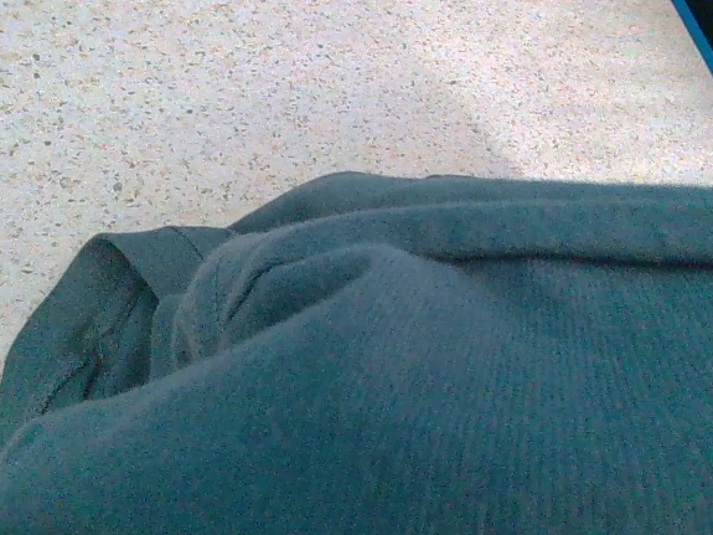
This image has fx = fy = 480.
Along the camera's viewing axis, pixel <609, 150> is 17 inches out.
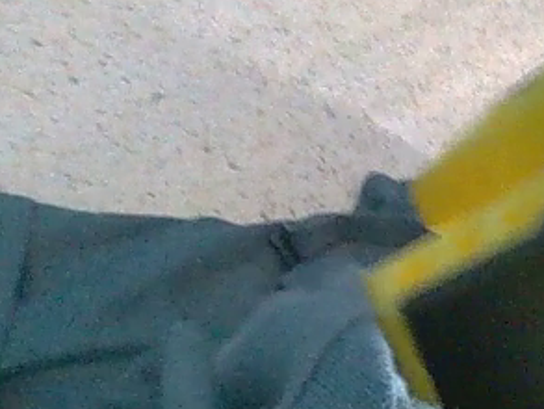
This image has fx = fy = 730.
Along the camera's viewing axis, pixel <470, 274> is 4 inches out.
